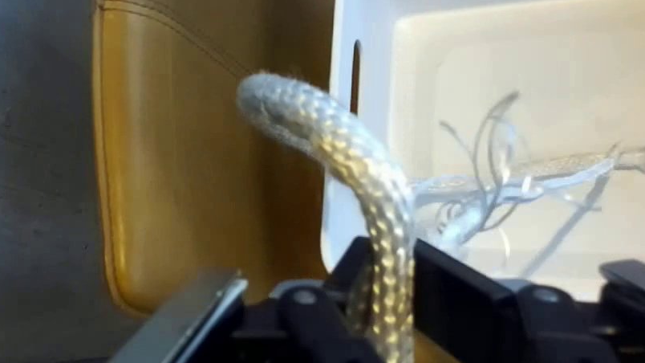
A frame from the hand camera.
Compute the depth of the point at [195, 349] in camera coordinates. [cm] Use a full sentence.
The camera sees the point at [195, 349] at a depth of 10.6 cm.
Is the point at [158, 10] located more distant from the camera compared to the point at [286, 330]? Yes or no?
yes
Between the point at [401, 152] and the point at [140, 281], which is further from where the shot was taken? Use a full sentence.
Of the point at [140, 281] and the point at [401, 152], the more distant from the viewpoint is the point at [401, 152].
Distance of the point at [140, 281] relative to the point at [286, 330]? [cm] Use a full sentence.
Measured in 3D, the distance from the point at [286, 330] to the point at [140, 281] is 20.6 cm.
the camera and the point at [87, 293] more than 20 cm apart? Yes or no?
yes
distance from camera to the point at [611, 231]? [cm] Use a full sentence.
Along the camera's viewing axis, the point at [611, 231] is 48.1 cm out.
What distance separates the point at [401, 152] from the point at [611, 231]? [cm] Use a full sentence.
From the point at [401, 152] to the point at [611, 231] it is 18.1 cm.
